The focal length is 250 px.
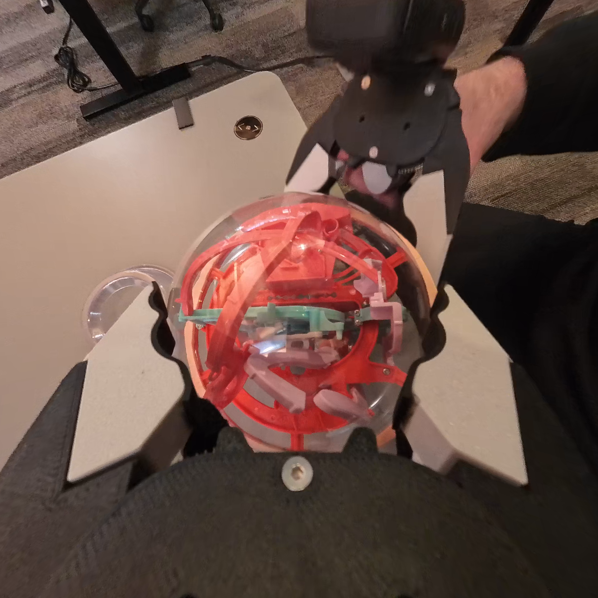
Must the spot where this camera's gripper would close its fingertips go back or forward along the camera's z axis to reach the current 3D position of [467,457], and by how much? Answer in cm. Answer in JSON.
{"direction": "back", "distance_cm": 9.6}

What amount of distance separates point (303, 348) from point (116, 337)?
71 mm

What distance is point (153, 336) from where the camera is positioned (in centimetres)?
8.7

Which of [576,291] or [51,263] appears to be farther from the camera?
[51,263]

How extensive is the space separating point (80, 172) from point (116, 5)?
6.677 ft

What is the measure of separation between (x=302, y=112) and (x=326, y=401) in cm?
139.5

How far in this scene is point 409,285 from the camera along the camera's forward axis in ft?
0.43

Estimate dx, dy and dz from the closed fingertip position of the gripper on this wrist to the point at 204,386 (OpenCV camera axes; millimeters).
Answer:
(-45, 58, -31)

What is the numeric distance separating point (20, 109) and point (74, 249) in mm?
1818

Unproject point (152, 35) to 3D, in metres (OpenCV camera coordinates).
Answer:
(-0.787, -1.415, 1.348)

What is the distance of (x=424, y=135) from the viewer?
15.4cm

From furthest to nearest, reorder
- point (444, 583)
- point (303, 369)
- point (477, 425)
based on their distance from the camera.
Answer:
1. point (303, 369)
2. point (477, 425)
3. point (444, 583)

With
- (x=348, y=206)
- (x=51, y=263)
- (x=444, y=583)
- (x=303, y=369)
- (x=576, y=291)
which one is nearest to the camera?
(x=444, y=583)

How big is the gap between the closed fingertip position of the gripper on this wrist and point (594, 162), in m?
1.56

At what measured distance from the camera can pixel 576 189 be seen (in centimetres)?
99.4

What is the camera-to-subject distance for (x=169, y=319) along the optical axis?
0.21 meters

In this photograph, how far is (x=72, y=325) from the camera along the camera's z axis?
0.26 m

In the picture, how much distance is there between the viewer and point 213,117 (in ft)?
1.02

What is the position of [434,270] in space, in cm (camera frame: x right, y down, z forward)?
(9.3, -1.9, 17.2)

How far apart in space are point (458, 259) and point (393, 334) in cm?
27.3

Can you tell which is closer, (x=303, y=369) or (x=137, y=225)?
(x=303, y=369)

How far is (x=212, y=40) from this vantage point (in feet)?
4.29

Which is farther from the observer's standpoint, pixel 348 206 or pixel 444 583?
pixel 348 206

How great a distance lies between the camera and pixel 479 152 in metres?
0.19

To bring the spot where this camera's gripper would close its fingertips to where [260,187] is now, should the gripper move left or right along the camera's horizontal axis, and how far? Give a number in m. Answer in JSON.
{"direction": "left", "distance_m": 0.044}

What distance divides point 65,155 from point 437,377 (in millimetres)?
457

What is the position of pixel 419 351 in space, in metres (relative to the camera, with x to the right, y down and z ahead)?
(0.059, 0.026, 0.123)
